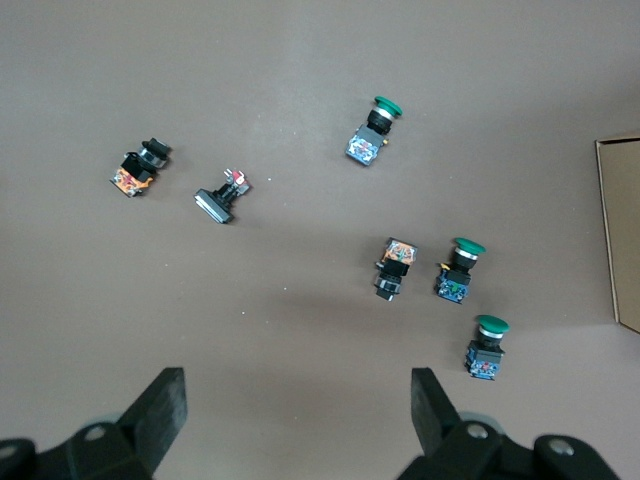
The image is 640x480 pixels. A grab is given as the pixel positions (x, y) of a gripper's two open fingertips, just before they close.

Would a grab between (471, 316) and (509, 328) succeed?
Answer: Yes

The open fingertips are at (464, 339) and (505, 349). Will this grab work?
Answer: Yes

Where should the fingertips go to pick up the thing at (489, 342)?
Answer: [[458, 344], [508, 346]]

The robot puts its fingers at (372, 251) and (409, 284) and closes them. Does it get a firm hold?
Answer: Yes

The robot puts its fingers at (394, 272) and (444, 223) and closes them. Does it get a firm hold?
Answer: No

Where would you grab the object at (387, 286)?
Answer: [[370, 259], [410, 275]]

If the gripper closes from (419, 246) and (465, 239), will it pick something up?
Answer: No

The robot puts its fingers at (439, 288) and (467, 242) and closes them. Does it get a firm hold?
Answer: No

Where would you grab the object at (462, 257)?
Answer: [[432, 259], [475, 274]]

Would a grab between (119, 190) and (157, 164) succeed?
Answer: No

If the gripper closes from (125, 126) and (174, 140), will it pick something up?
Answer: No

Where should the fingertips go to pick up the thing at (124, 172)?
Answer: [[120, 153], [166, 185]]

